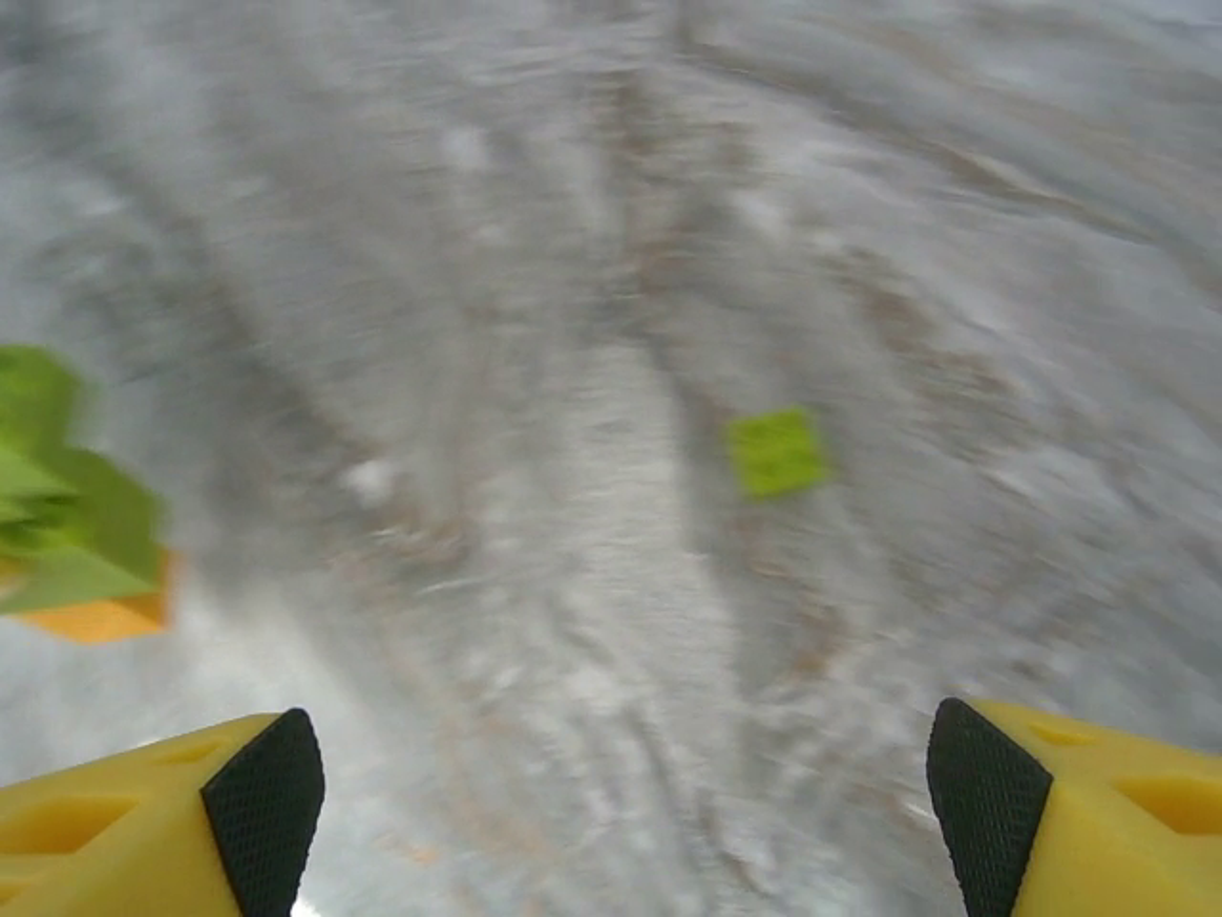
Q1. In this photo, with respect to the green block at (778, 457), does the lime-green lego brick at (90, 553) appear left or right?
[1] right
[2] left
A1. [2]

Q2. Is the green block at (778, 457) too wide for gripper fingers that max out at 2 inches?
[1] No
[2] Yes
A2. [1]

